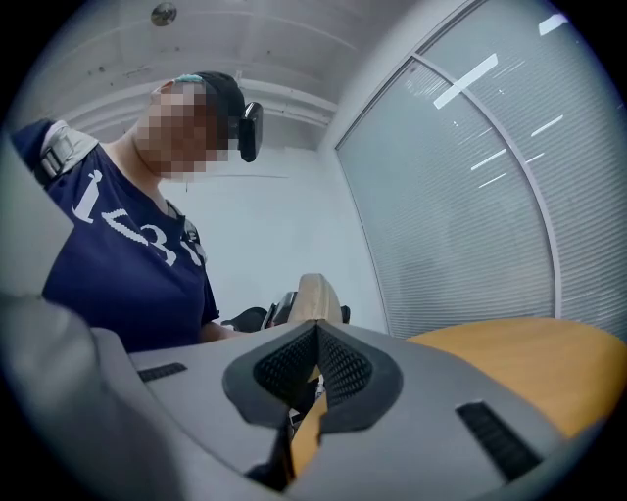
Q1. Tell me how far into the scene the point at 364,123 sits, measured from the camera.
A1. 96.5 cm

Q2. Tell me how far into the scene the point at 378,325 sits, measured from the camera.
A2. 115.5 cm

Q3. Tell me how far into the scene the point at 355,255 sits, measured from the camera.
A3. 129.7 cm

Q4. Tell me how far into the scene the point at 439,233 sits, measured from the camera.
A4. 68.7 cm

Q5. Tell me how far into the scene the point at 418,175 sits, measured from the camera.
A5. 73.0 cm

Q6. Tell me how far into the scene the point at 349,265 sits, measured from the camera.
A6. 137.3 cm

